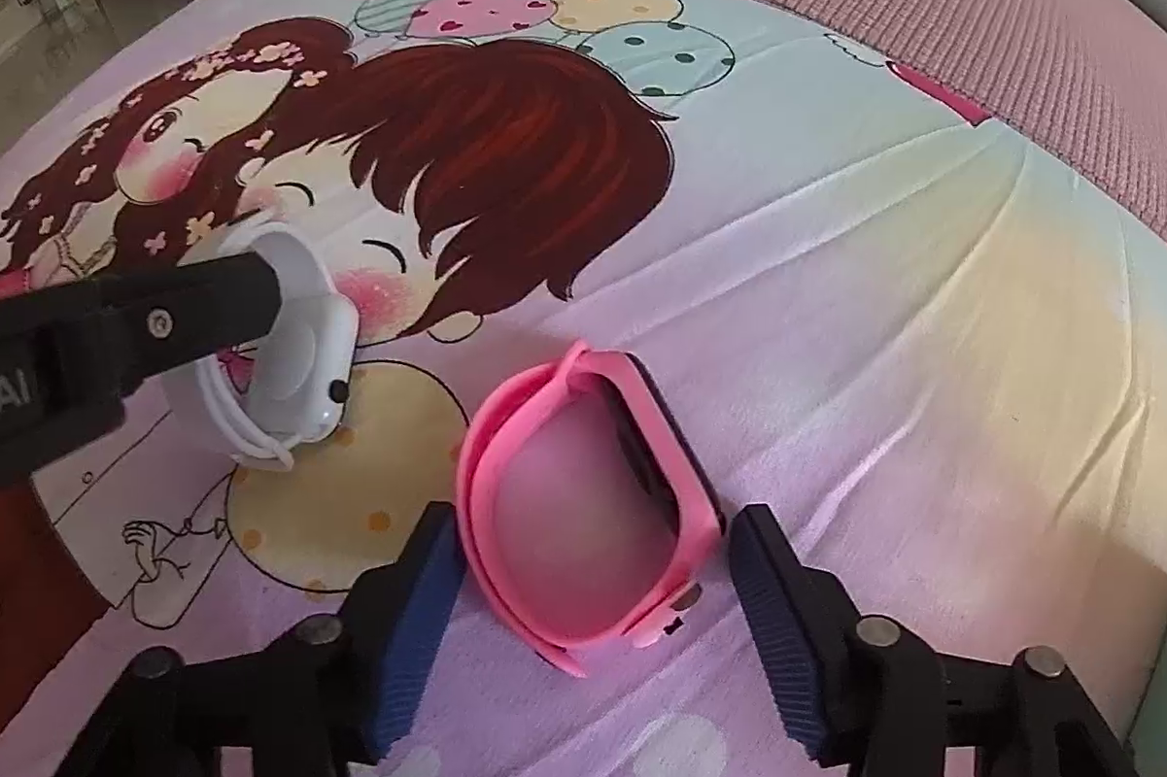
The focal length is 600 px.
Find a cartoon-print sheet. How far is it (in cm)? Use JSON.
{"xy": [902, 332], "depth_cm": 14.0}
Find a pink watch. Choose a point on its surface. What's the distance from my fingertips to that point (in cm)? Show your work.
Where the fingertips would meet: pixel (596, 523), depth ~ 12.9 cm
Pink watch: pixel (524, 402), depth ~ 12.6 cm
Ahead = object depth - fingertip depth = 12.6 - 12.9 = -0.3 cm
Right of the fingertips ~ -1.5 cm
Down from the fingertips ~ -2.7 cm
Total distance = sqrt(ahead**2 + right**2 + down**2) = sqrt((-0.3)**2 + (-1.5)**2 + (-2.7)**2) = 3.1 cm
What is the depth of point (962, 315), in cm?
14.2
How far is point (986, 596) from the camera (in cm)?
10.6
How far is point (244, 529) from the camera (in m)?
0.124
